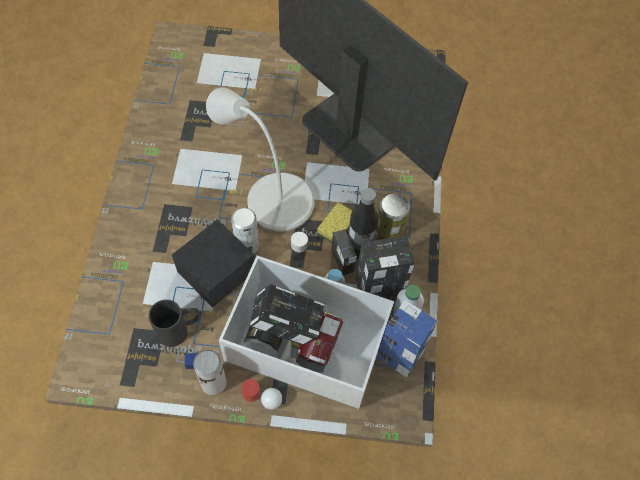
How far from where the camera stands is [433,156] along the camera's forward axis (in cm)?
161.1

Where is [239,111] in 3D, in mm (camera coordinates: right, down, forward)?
(-171, -273, 1542)

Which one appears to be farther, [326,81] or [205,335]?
[326,81]

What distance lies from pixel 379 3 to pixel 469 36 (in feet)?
1.323

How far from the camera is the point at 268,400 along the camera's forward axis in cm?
145.2

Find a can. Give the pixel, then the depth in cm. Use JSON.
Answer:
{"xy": [210, 372], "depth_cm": 137.9}

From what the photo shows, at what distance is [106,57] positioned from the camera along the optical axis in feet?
9.396

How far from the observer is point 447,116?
148.0 centimetres

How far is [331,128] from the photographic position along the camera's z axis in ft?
5.959

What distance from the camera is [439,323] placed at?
2371 mm

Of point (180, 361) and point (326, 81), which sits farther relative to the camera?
point (326, 81)

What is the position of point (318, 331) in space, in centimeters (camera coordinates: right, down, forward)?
(-0.3, 17.8, 141.1)

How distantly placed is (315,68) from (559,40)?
63.59 inches

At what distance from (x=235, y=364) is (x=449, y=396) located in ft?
3.146

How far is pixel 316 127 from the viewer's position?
5.959ft

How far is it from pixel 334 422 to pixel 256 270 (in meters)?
0.352

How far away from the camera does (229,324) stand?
144.9 centimetres
